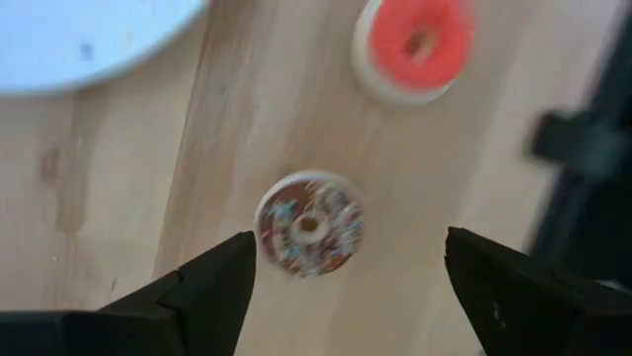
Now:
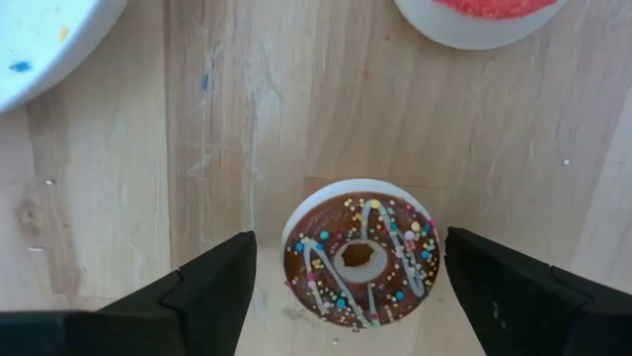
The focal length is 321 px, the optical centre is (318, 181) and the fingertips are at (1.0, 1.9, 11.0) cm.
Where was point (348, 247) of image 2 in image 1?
[303, 218]
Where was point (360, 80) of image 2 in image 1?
[329, 109]
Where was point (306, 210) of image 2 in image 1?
[279, 187]
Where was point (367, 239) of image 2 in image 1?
[316, 214]
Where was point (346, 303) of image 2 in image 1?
[298, 250]
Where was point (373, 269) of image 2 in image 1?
[317, 235]
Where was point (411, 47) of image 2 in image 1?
[362, 98]
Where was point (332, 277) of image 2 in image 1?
[290, 235]
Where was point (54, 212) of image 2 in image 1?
[77, 164]
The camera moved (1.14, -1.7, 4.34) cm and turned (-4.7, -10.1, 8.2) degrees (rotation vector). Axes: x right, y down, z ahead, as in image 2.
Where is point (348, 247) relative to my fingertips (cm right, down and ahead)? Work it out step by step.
Match in image 1: (303, 218)
Lens distortion: small
Corrected for the turn = (303, 218) rotated by (4.7, 10.1, -8.2) degrees = (363, 189)
Parallax in y = 189 - 247 = -58 px
Pixels from centre = 189 - 181 = 8 px
Depth = (focal length · move down - pixels from centre · move ahead) / parallax = (321 · (-1.7) - 8 · 4.34) / (-58) = (-545.7 - 34.72) / (-58) = -580.42 / (-58) = 10.0 cm
Right of the camera = (x - centre x) · depth / focal length = (348 - 318) · 10.0 / 321 = 0.9 cm
Down from the camera = (y - centre y) · depth / focal length = (247 - 181) · 10.0 / 321 = 2.1 cm
From the fingertips = (right, down, depth) - fingertips = (0.9, 2.1, 10.0) - (1.0, 1.9, 11.0) = (-0.1, 0.2, -1.0) cm
Would the fingertips close on that exact spot? yes
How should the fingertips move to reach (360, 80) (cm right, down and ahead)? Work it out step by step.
Match in image 1: (329, 109)
Lens distortion: small
Corrected for the turn = (329, 109) rotated by (4.7, 10.1, -8.2) degrees = (374, 74)
Parallax in x = 374 - 360 = 14 px
Pixels from centre = 374 - 318 = 56 px
Depth = (focal length · move right - pixels from centre · move ahead) / parallax = (321 · 1.14 - 56 · 4.34) / 14 = (365.94 - 243.04) / 14 = 122.9 / 14 = 8.8 cm
Right of the camera = (x - centre x) · depth / focal length = (360 - 318) · 8.8 / 321 = 1.2 cm
Down from the camera = (y - centre y) · depth / focal length = (80 - 181) · 8.8 / 321 = -2.8 cm
From the fingertips = (right, down, depth) - fingertips = (1.2, -2.8, 8.8) - (1.0, 1.9, 11.0) = (0.2, -4.7, -2.2) cm
Would the fingertips close on that exact spot? no
